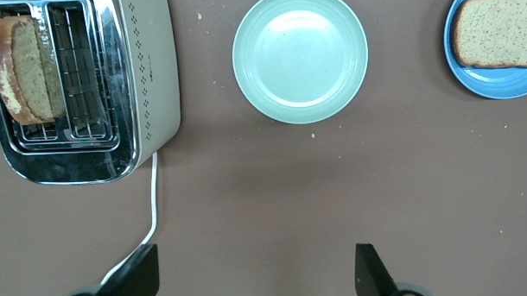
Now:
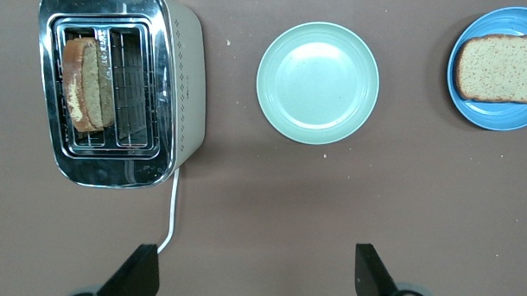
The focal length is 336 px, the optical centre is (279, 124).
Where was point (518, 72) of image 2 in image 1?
[524, 32]
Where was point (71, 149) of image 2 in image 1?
[22, 145]
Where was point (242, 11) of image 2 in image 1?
out of view
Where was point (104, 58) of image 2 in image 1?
[44, 39]
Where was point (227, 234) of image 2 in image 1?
[214, 223]
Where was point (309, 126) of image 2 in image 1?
[294, 104]
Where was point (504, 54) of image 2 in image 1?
[508, 13]
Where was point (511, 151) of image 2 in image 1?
[515, 120]
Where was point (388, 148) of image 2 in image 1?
[381, 123]
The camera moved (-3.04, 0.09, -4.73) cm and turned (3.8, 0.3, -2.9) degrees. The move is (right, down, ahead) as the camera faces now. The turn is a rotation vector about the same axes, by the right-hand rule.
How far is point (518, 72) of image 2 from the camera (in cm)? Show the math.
Match in image 1: (524, 32)
Lens distortion: small
Corrected for the turn = (524, 32) rotated by (-3.8, -0.3, 2.9) degrees = (521, 68)
Shift in y = 68 - 72 = -4 px, too small to triangulate
Depth by eye ~ 53.8 cm
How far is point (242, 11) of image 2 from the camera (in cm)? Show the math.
Match in image 1: out of view, so can't triangulate
Depth by eye ~ 54.9 cm
